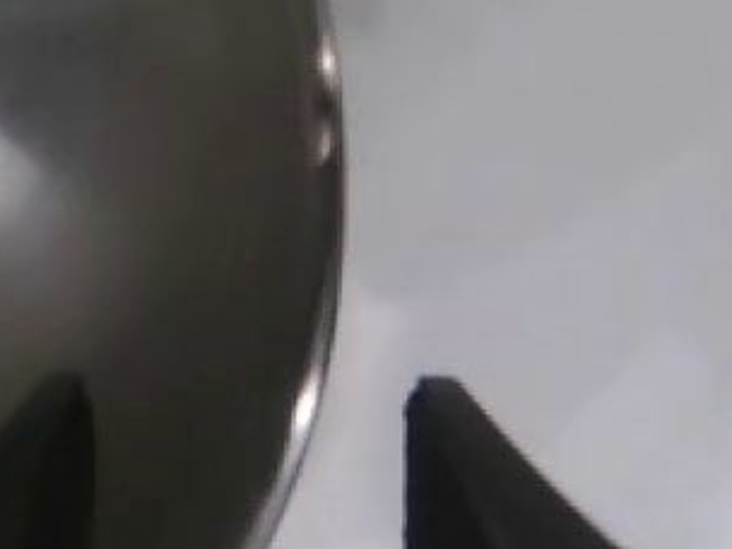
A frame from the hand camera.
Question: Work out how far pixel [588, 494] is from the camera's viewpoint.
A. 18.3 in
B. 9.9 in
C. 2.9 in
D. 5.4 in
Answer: B

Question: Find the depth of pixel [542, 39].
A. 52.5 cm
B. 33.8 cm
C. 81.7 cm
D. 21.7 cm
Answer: D

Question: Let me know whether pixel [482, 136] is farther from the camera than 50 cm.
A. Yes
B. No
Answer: B

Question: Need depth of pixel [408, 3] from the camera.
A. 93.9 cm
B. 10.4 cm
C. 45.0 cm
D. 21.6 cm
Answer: D

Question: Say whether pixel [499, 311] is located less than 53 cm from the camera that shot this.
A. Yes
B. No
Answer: A

